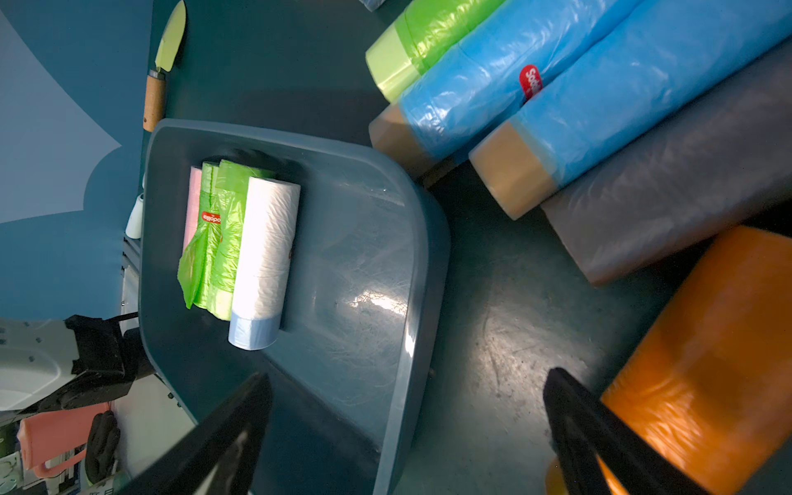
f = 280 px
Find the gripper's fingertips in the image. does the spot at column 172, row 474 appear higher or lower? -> In the image, the spot at column 172, row 474 appears lower than the gripper's fingertips.
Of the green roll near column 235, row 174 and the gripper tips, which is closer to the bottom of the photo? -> The gripper tips are closer to the bottom edge than the green roll near column 235, row 174.
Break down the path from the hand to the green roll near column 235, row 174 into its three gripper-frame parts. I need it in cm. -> The move that takes the tool tip to the green roll near column 235, row 174, in its own frame, is 15.6 centimetres left, 2.0 centimetres up and 19.4 centimetres forward.
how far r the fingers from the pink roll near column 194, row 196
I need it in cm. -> From the end effector fingertips to the pink roll near column 194, row 196 it is 33.5 centimetres.
